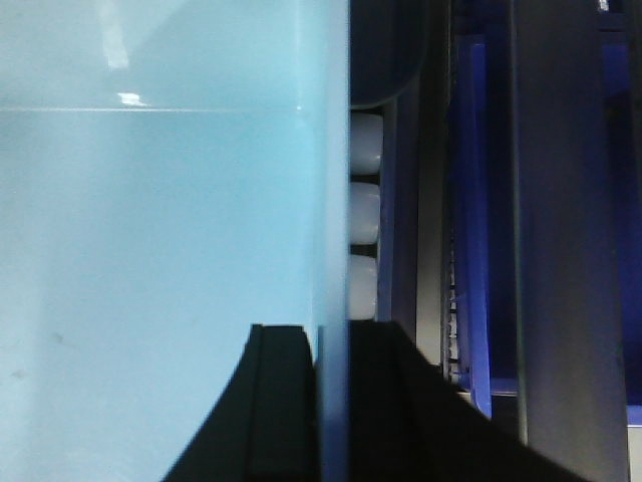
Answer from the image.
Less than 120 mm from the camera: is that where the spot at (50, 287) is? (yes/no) No.
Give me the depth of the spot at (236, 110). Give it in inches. Close to 8.9 in.
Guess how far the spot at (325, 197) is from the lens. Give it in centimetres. Estimated at 10.7 cm.
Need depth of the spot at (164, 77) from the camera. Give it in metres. 0.217 m.
